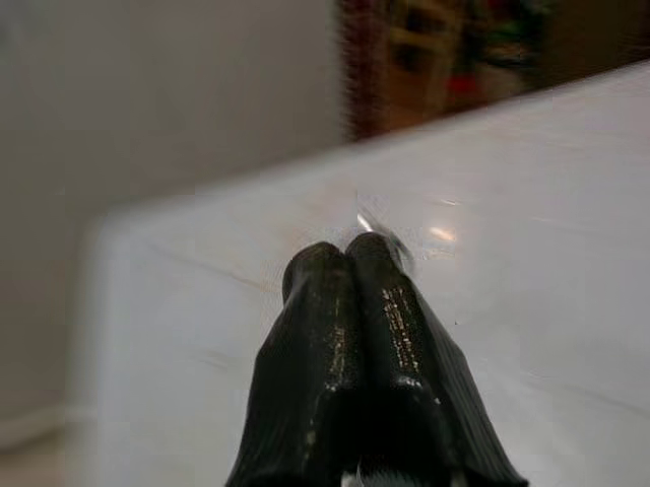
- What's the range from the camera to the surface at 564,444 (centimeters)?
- around 14.0 centimeters
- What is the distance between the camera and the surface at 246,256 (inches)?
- around 9.5 inches
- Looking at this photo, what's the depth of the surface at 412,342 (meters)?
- around 0.062 meters
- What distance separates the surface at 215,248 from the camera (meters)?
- around 0.250 meters
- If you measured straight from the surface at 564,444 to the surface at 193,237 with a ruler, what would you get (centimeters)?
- around 21.8 centimeters
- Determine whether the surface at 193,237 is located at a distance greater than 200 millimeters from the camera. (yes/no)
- yes
